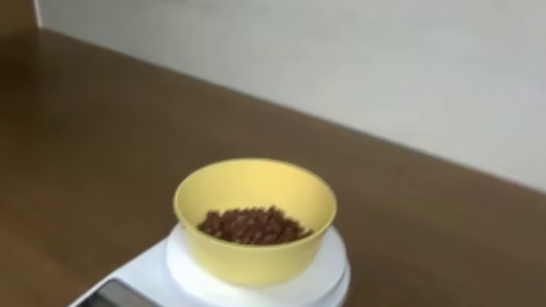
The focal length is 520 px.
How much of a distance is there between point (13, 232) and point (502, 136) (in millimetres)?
529

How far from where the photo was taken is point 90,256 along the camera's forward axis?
0.442 metres

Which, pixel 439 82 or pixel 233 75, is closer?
pixel 439 82

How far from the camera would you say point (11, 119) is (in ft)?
2.196

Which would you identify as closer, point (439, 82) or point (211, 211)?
point (211, 211)

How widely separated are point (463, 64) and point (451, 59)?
1.6 centimetres

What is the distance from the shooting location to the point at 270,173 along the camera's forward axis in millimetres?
437

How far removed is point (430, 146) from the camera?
66.0 cm

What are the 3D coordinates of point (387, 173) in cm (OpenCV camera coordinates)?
(13.3, 2.4, 61.3)

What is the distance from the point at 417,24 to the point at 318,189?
30.7cm

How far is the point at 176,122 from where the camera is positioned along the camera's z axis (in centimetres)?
70.0

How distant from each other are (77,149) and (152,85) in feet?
0.745

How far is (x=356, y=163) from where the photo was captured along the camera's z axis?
0.628 metres

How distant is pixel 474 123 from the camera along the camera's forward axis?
2.030 feet

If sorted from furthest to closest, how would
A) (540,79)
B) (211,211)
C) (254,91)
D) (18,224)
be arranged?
1. (254,91)
2. (540,79)
3. (18,224)
4. (211,211)

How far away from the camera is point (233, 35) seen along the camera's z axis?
0.782 meters

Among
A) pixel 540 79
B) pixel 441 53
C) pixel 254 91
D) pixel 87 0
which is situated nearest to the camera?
pixel 540 79

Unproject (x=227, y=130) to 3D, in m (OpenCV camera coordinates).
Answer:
(-0.061, -0.030, 0.685)

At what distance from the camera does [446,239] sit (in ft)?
1.660

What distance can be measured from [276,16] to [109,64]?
0.331 meters

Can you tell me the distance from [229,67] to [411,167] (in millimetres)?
331

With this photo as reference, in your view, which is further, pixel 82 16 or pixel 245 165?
pixel 82 16

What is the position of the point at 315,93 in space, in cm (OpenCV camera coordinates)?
(5.9, -8.4, 73.3)
